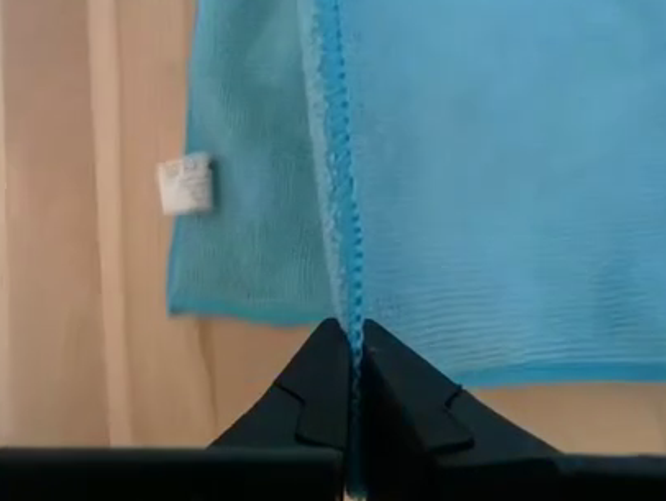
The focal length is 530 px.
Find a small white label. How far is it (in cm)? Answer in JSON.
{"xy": [187, 186], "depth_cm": 20.0}
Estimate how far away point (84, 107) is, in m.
0.222
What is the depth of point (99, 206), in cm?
21.6
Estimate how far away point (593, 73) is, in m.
0.157
